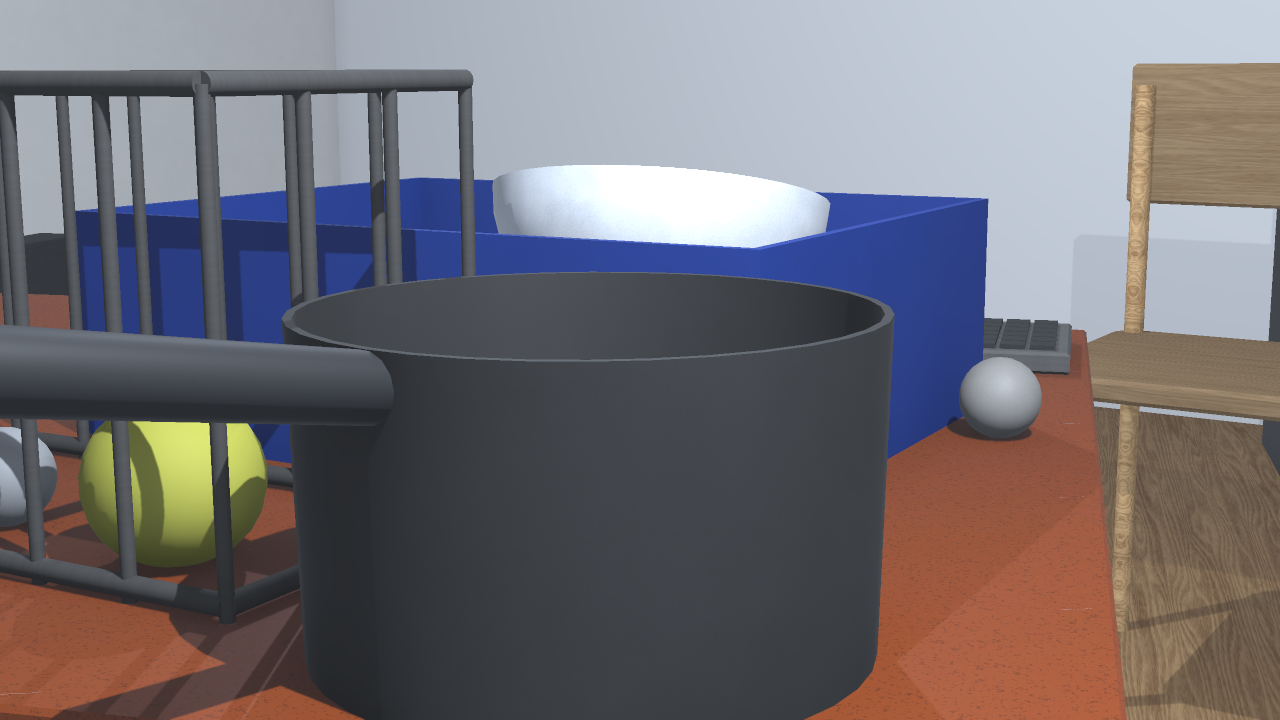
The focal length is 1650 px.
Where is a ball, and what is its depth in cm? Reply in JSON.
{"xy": [1000, 397], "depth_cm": 84.9}
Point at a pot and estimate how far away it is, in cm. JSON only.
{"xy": [549, 484], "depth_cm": 45.6}
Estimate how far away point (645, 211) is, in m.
0.804
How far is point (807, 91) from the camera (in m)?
4.472
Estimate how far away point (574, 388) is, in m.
0.450
